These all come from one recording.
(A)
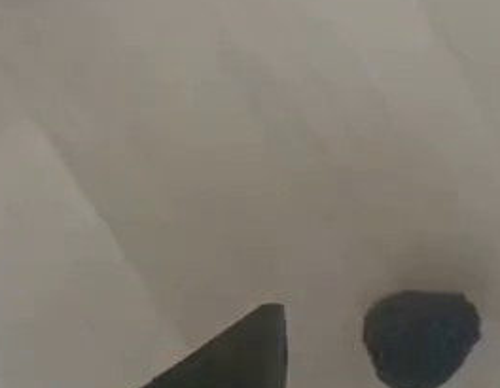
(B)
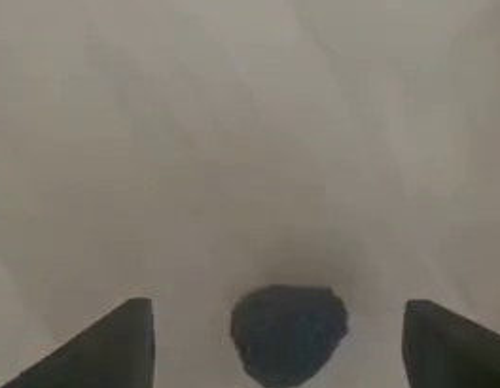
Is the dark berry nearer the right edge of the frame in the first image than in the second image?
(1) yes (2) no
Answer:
1
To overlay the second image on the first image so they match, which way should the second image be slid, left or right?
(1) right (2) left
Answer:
1
